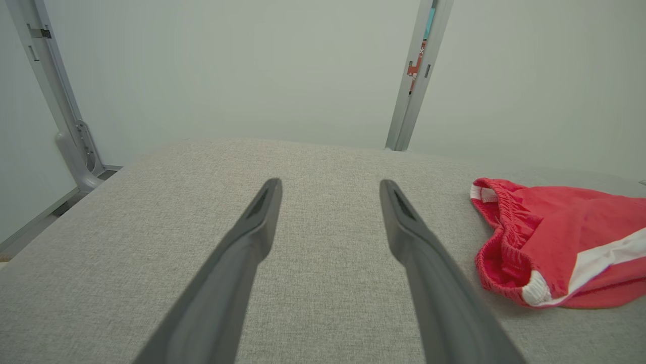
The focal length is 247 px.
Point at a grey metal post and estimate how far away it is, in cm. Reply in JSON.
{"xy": [409, 111], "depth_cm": 74.1}
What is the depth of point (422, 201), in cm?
32.6
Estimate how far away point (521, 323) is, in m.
0.201
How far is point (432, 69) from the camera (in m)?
0.676
